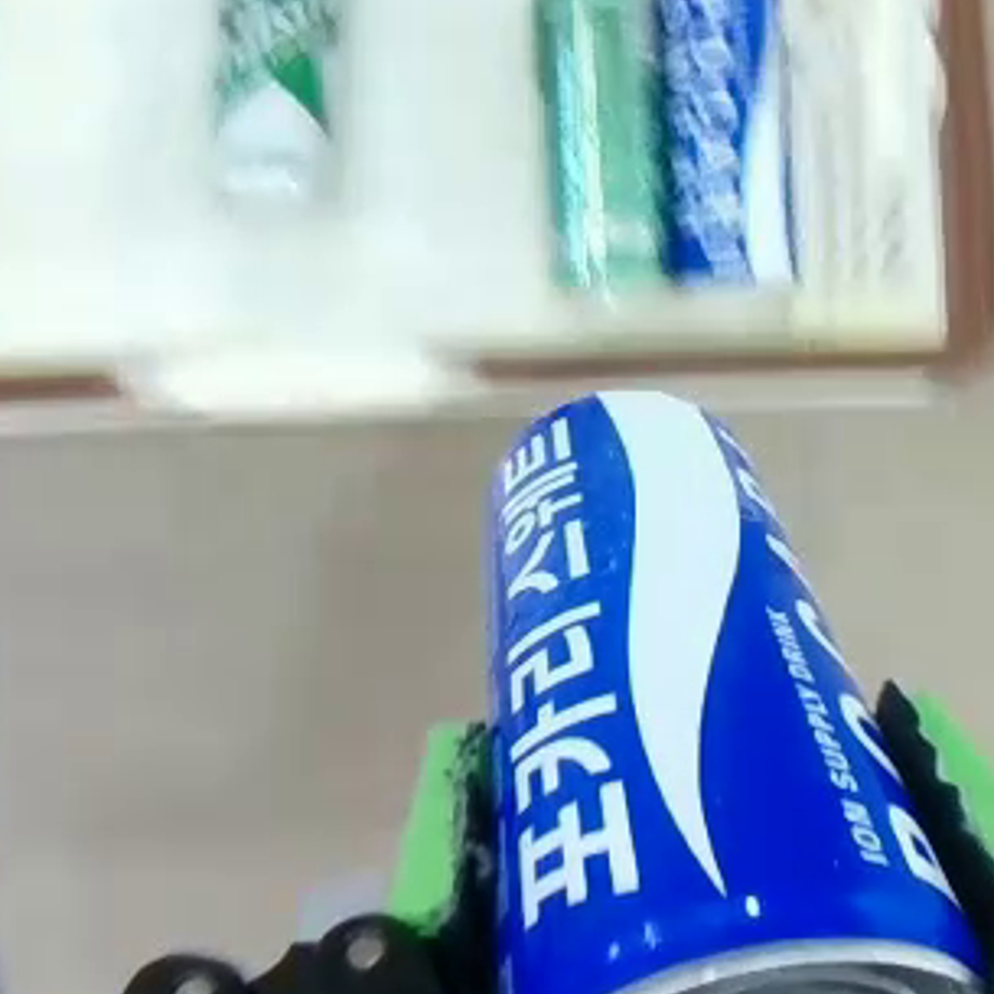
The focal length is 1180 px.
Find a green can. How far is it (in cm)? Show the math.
Pixel: (594, 11)
Opposite edges: (546, 129), (660, 124)
Size in the image = sqrt((660 - 546)^2 + (129 - 124)^2) = 114 px
Actual size ≈ 4.5 cm
Distance = focal length * actual size / size in the image = 1180 * 4.5 / 114 = 46.6 cm
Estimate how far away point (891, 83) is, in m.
0.368
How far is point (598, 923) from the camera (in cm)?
10.9
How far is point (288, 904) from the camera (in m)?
0.495
